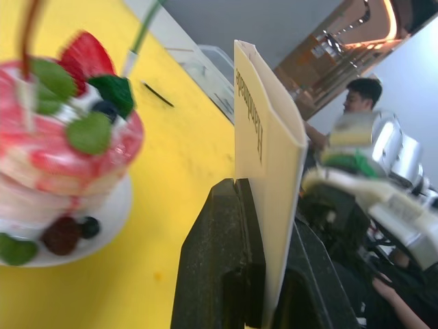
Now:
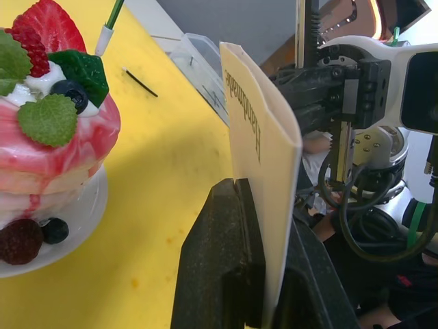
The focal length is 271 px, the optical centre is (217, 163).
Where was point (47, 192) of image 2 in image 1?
[85, 194]
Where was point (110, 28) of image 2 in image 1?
[134, 52]
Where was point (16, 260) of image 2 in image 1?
[59, 251]
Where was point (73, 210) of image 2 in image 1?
[103, 210]
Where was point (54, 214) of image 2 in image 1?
[89, 213]
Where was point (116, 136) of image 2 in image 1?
[140, 145]
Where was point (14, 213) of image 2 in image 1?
[59, 212]
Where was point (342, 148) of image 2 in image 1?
moved
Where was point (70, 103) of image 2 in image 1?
[105, 119]
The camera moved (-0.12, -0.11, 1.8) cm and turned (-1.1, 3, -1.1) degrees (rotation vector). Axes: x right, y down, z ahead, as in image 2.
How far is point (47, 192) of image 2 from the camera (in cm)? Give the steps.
Match in image 1: (85, 194)
Lens distortion: small
Corrected for the turn = (85, 194) rotated by (1.1, -3, 1.1) degrees = (67, 187)
Disparity in x = 67 − 47 = 20 px
Pixels from centre = 67 − 217 = -150 px
Depth = (focal length × move right − pixels from centre × move ahead) / disparity = (271 × (-0.12) − (-150) × 1.8) / 20 = (-32.52 − (-270)) / 20 = 237.48 / 20 = 11.9 cm
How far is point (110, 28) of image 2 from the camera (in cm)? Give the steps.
Match in image 1: (134, 52)
Lens distortion: small
Corrected for the turn = (134, 52) rotated by (1.1, -3, 1.1) degrees = (120, 42)
Disparity in y = 42 − 28 = 14 px
Pixels from centre = 42 − 163 = -121 px
Depth = (focal length × move down − pixels from centre × move ahead) / disparity = (271 × (-0.11) − (-121) × 1.8) / 14 = (-29.81 − (-217.8)) / 14 = 187.99 / 14 = 13.4 cm
